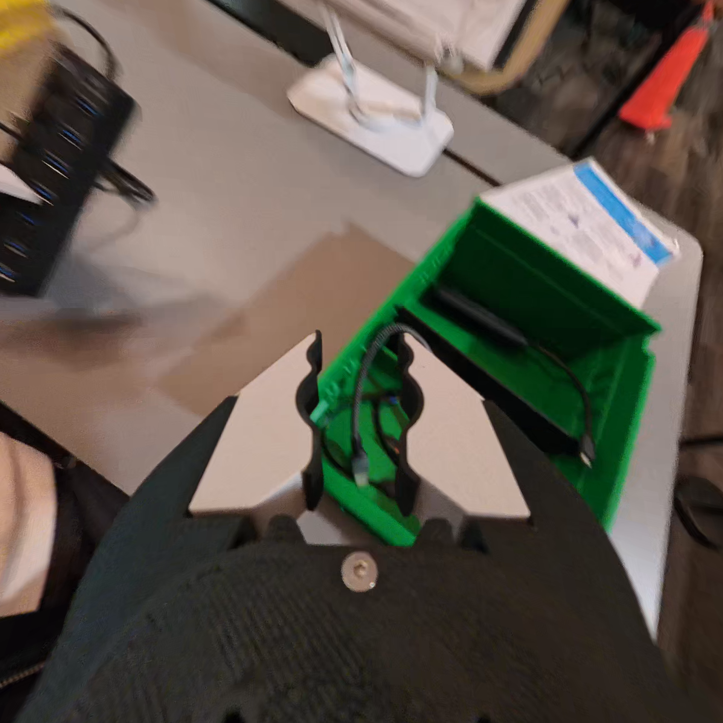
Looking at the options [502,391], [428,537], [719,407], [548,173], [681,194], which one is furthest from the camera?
[681,194]

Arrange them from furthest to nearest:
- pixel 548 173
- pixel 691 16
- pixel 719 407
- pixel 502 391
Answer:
pixel 719 407 → pixel 691 16 → pixel 548 173 → pixel 502 391

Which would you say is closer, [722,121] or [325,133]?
[325,133]

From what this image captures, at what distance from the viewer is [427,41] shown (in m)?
0.303

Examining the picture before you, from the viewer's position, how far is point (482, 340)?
0.362 metres

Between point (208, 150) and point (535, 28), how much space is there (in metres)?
0.374

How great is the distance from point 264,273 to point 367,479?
242mm

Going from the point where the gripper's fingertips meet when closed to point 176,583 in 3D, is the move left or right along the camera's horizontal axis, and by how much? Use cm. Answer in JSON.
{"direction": "left", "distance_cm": 3.1}

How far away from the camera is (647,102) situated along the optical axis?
198.2cm

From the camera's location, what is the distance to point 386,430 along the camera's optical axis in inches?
11.84

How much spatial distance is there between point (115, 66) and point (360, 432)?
1.861 feet

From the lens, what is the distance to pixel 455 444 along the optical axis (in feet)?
0.254

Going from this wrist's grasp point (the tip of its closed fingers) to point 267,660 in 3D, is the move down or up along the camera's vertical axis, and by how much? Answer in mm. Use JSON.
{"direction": "down", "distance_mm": 55}

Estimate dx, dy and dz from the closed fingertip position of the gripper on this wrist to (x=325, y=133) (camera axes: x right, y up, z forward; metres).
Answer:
(-0.052, 0.314, 0.284)

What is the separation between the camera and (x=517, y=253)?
0.309 metres

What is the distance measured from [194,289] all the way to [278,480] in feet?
1.014

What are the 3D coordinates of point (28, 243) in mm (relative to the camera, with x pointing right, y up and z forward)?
(-243, 86, 221)

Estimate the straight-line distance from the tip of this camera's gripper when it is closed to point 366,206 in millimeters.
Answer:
315

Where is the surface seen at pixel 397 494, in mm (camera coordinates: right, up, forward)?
(10, -36, 82)

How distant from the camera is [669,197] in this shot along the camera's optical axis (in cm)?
189.1

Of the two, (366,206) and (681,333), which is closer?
(366,206)

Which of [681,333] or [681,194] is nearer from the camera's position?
[681,333]

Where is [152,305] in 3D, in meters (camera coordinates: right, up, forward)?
(-0.208, 0.055, 0.301)

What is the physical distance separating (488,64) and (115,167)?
0.410m

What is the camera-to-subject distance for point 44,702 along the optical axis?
40 mm

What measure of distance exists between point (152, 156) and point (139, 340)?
24.3 centimetres

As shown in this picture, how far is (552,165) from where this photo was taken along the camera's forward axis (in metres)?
0.519
